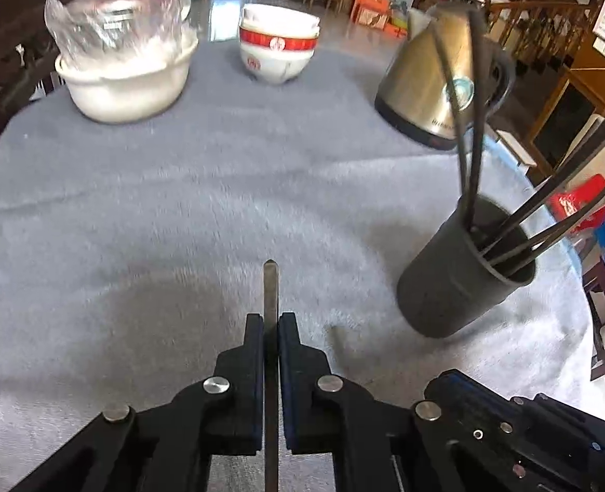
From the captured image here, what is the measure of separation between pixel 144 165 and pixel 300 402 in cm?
28.9

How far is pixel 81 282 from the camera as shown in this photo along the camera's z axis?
0.202 m

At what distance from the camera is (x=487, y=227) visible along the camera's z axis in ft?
0.758

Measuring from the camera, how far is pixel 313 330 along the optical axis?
0.232 meters

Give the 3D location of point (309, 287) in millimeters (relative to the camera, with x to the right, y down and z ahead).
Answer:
(6, 33, 252)

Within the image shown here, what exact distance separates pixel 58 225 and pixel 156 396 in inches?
6.92

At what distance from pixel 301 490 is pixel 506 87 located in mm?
586

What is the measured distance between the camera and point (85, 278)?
0.206 meters

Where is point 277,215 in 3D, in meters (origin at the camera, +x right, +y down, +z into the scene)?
(-0.022, -0.027, 0.287)

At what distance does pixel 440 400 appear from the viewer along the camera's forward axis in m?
0.137

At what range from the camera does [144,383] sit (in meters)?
0.177

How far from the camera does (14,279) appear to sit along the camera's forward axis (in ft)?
0.597

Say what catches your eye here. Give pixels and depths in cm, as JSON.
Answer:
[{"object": "dark perforated holder", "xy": [464, 284], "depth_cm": 19.6}, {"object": "plastic bag", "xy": [102, 33], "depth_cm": 21.7}, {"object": "gold kettle", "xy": [438, 82], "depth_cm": 36.1}, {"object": "metal utensil", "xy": [270, 284], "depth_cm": 13.1}, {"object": "grey tablecloth", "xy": [162, 222], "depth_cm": 25.4}]

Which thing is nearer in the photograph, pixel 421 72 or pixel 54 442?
pixel 54 442

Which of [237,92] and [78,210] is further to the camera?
[237,92]

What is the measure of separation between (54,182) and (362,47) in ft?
10.080

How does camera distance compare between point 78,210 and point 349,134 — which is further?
point 349,134

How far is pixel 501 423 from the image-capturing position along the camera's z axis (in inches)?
4.19
